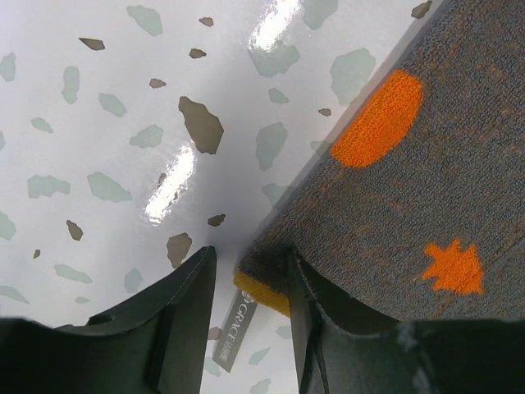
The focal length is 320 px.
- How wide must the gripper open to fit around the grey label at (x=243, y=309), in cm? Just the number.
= 1.2
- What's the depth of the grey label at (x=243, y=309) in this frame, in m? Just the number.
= 0.164
